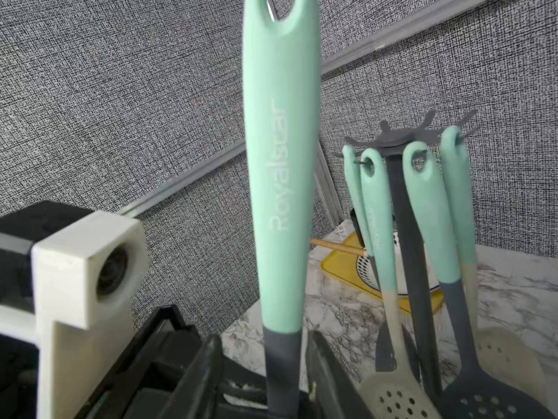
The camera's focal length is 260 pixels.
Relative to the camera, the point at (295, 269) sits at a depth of 7.2 centimetres.
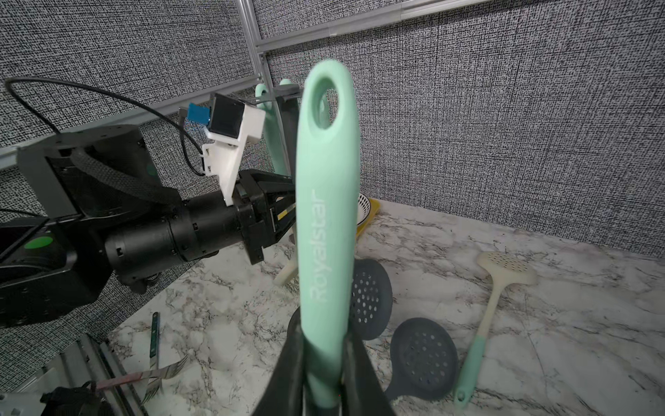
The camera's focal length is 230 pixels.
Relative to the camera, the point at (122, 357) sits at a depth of 50.2 centimetres.
